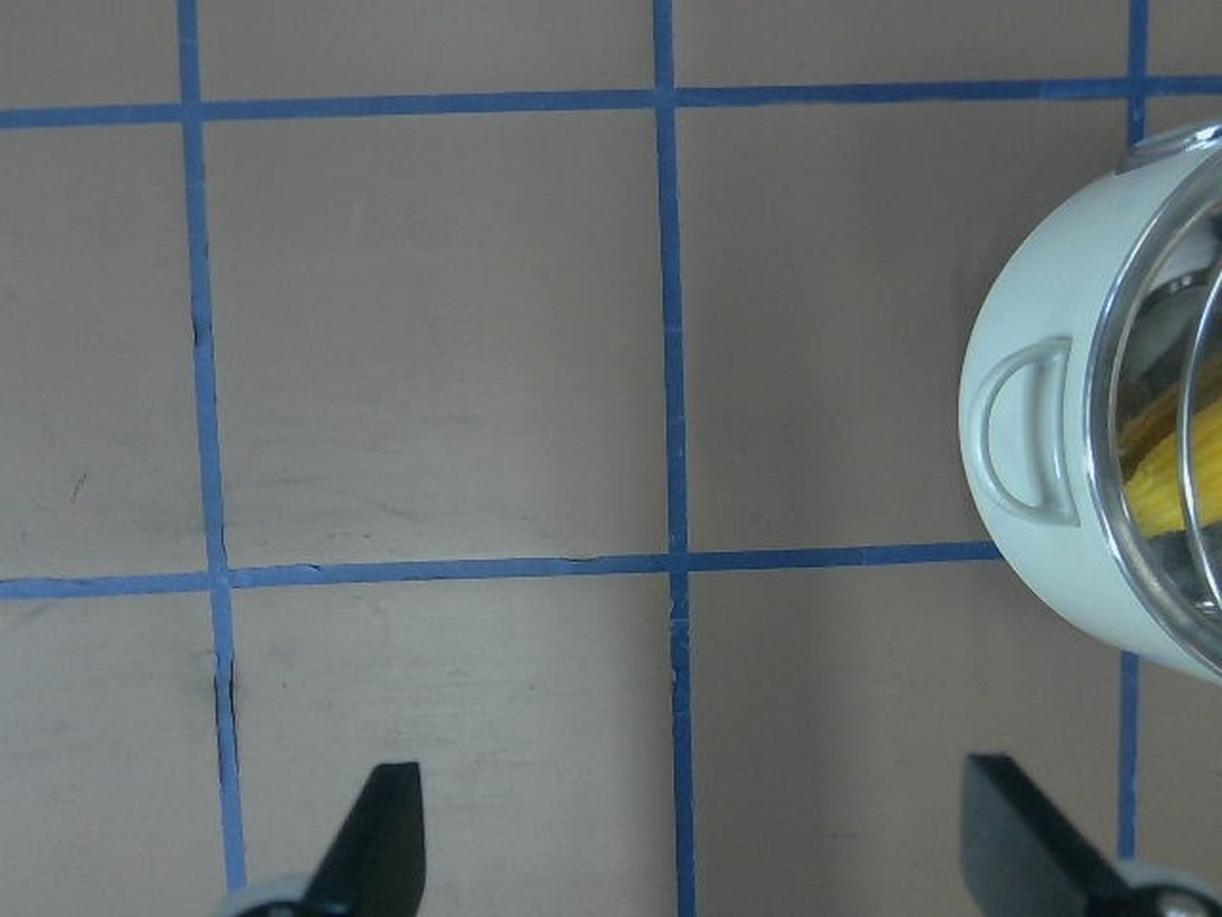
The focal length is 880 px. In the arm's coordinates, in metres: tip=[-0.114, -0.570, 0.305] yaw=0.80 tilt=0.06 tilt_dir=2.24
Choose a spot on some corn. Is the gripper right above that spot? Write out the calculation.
Corn: pixel (1152, 491)
Spot straight below the gripper: (636, 542)
Error right in the picture ~ 0.225 m
Error up in the picture ~ 0.031 m
Picture right, in the arm's axes = (cos(yaw), sin(yaw)) = (cos(0.80), sin(0.80)) = (0.697, 0.717)
Picture up, in the arm's axes = (-sin(yaw), cos(yaw)) = (-0.717, 0.697)
Move = error right * picture right + error up * picture up = 0.225 * (0.697, 0.717) + 0.031 * (-0.717, 0.697) = (0.135, 0.183) m
Goal = tip + move = (-0.114, -0.570) + (0.135, 0.183) = (0.021, -0.387) m
Distance to move = sqrt(0.135**2 + 0.183**2) = 0.227 m
Lined up (within 0.02 m)? 0.227 >= 0.02, so no
